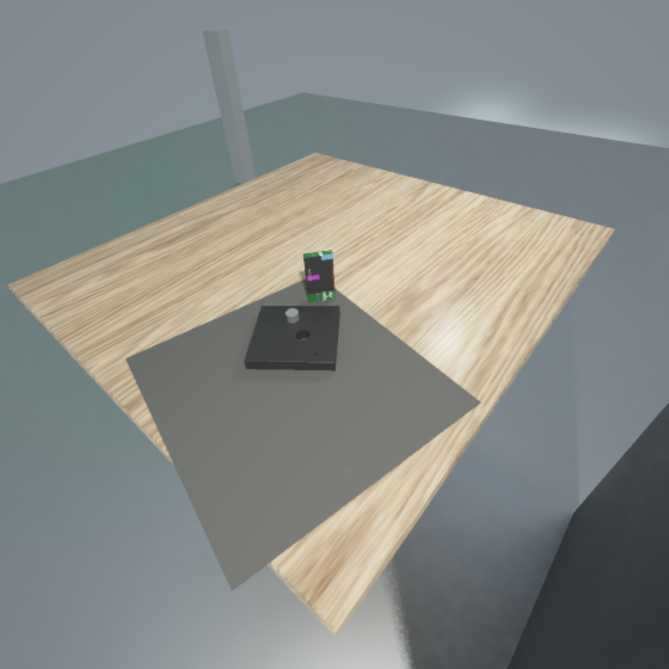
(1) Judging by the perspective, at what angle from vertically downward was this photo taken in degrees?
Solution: 47
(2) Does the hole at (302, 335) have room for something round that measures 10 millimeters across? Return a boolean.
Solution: true
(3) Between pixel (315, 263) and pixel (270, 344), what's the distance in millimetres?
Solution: 141
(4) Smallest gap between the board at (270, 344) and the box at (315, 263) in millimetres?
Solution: 27
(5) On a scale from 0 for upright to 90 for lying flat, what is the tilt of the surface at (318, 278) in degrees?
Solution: 0
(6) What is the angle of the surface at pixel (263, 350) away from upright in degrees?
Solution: 90
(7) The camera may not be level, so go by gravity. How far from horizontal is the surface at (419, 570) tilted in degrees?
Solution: 0
